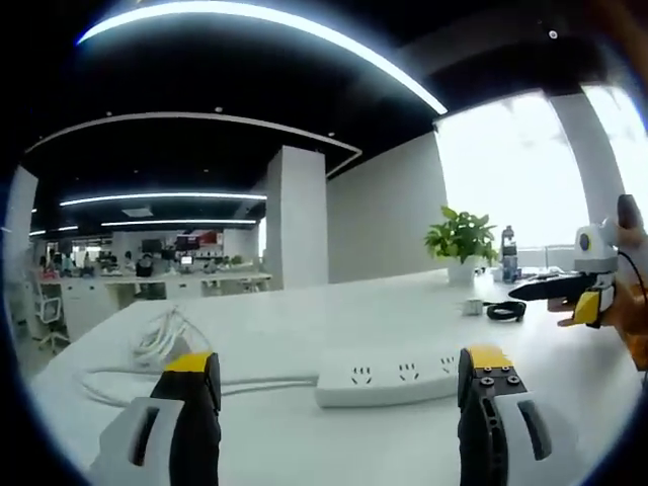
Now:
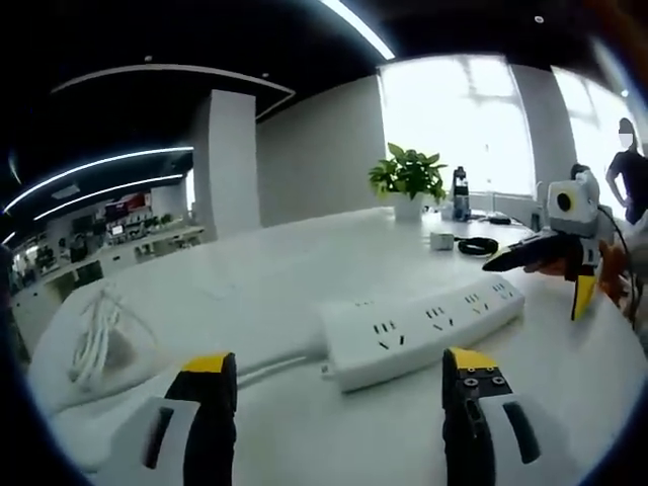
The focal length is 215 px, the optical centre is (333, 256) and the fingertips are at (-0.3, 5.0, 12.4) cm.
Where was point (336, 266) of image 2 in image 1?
[367, 324]
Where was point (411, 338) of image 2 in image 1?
[379, 381]
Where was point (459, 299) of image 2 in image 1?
[437, 358]
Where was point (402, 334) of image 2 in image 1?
[371, 377]
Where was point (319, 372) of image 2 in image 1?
[311, 392]
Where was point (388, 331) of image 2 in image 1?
[363, 374]
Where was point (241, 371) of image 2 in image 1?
[246, 380]
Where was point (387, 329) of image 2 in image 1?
[363, 372]
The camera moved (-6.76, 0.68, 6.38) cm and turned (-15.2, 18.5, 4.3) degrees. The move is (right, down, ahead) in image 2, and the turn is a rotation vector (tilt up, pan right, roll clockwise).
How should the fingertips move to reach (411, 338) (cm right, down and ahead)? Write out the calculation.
Match in image 1: (379, 381)
Lens distortion: significant, but it mostly cancels in the depth
Corrected for the turn = (379, 381) rotated by (15.2, -18.5, -4.3) degrees = (314, 311)
Parallax in x = 314 - 411 = -97 px
Pixels from centre = 314 - 333 = -19 px
Depth = (focal length * move right - pixels from centre * move ahead) / parallax = (215 * (-6.76) - (-19) * 6.38) / (-97) = (-1453.4 - (-121.22)) / (-97) = -1332.18 / (-97) = 13.7 cm
Right of the camera ≈ 5.5 cm
Down from the camera ≈ 5.8 cm
From the fingertips = (right, down, depth) - fingertips = (5.5, 5.8, 13.7) - (-0.3, 5.0, 12.4) = (5.8, 0.8, 1.3) cm
Is that point where the fingertips would close? no
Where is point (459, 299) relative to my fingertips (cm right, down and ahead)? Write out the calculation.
Match in image 1: (437, 358)
Lens distortion: significant, but it mostly cancels in the depth
Corrected for the turn = (437, 358) rotated by (15.2, -18.5, -4.3) degrees = (360, 284)
Parallax in x = 360 - 459 = -99 px
Pixels from centre = 360 - 333 = 27 px
Depth = (focal length * move right - pixels from centre * move ahead) / parallax = (215 * (-6.76) - 27 * 6.38) / (-99) = (-1453.4 - 172.26) / (-99) = -1625.66 / (-99) = 16.4 cm
Right of the camera ≈ 11.0 cm
Down from the camera ≈ 3.8 cm
From the fingertips = (right, down, depth) - fingertips = (11.0, 3.8, 16.4) - (-0.3, 5.0, 12.4) = (11.3, -1.2, 4.0) cm
Is that point where the fingertips would close? no
